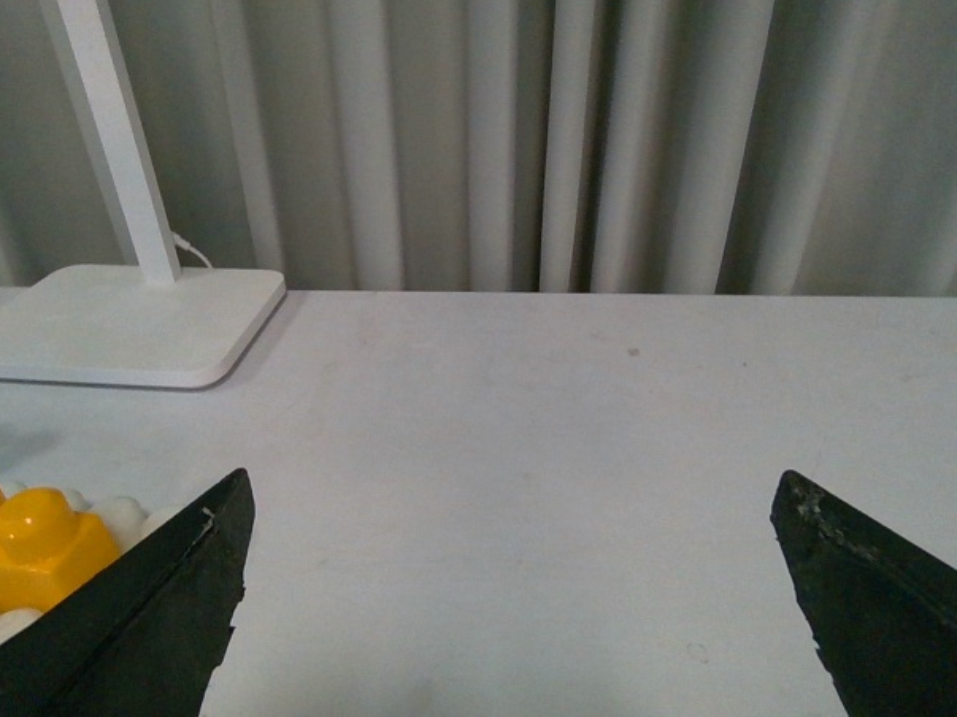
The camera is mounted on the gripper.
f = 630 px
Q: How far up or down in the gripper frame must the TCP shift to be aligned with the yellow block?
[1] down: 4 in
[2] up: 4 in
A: 1
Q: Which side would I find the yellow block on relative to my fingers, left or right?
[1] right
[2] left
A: 2
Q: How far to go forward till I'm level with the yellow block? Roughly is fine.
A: 3 in
